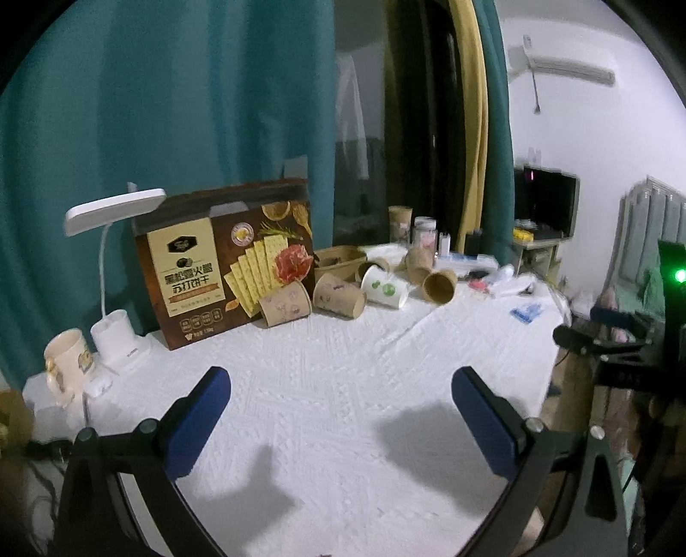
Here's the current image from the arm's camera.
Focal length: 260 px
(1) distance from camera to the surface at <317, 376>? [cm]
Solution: around 36.6 cm
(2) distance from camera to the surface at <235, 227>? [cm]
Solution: around 41.7 cm
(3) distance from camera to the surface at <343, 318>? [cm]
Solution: around 50.4 cm
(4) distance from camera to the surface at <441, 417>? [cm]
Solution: around 28.6 cm
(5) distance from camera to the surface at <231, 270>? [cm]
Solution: around 43.9 cm
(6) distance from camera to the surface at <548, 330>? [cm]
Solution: around 41.5 cm
